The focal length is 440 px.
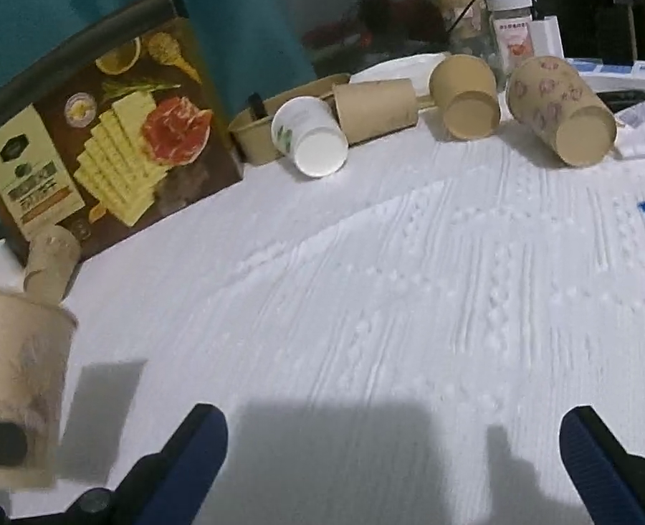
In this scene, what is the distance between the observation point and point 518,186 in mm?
299

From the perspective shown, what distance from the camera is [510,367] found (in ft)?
0.61

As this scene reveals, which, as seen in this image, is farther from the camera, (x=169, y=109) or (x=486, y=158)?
(x=169, y=109)

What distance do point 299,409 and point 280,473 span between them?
37mm

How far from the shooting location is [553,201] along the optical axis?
0.27m

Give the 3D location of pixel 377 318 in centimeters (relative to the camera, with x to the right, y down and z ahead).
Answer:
(3.1, 3.2, 24.6)

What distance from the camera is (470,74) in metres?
0.38

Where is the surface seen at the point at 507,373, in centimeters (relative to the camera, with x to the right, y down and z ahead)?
(8.3, 5.1, 18.4)

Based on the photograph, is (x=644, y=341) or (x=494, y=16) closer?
(x=644, y=341)

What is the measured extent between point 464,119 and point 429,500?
334 millimetres

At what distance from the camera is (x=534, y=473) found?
0.14m

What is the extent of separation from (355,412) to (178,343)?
15.6 cm

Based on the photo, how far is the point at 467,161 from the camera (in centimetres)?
35.9

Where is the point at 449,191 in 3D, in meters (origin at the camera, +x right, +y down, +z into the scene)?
(0.097, -0.055, 0.327)

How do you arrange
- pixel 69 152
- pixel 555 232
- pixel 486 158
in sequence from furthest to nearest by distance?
pixel 69 152 → pixel 486 158 → pixel 555 232

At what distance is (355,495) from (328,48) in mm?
970

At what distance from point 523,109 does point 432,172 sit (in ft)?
0.31

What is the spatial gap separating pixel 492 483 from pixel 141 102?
19.64 inches

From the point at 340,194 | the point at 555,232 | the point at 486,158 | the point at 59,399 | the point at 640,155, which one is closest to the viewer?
the point at 59,399

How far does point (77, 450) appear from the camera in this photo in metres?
0.25

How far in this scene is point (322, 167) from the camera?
0.43 meters

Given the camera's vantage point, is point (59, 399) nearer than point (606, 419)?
No

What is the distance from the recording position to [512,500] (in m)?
0.14
